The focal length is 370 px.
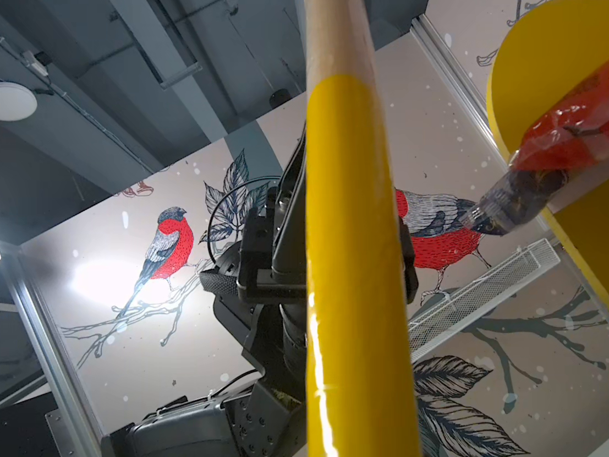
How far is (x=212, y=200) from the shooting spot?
2.897 ft

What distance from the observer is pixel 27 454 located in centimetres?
80.4

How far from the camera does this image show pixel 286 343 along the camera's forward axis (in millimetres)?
258

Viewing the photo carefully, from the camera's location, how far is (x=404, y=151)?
857mm

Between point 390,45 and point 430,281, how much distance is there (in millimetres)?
558

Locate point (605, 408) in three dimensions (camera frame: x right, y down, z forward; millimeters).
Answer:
(621, 347, 648)

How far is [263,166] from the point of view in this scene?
89.2 centimetres

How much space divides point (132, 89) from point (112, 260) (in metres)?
2.73

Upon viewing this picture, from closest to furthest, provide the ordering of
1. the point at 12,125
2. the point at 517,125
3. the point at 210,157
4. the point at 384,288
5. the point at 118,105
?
the point at 384,288, the point at 517,125, the point at 210,157, the point at 12,125, the point at 118,105

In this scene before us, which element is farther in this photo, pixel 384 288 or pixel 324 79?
pixel 324 79

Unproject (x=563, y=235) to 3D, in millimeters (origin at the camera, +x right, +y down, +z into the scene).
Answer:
(199, 5, 255)

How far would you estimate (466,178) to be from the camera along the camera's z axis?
2.686 ft

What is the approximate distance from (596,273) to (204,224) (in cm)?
75.9

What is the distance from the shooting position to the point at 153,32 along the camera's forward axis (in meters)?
2.31

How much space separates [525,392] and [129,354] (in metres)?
0.81

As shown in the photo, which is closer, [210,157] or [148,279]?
[148,279]

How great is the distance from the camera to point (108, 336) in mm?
823

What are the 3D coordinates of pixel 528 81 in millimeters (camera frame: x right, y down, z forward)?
(187, -114, 289)

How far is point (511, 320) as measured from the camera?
2.380 feet

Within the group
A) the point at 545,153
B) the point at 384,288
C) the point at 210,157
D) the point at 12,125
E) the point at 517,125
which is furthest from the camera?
the point at 12,125

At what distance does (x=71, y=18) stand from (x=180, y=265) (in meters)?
2.44

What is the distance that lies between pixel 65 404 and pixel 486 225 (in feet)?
2.75
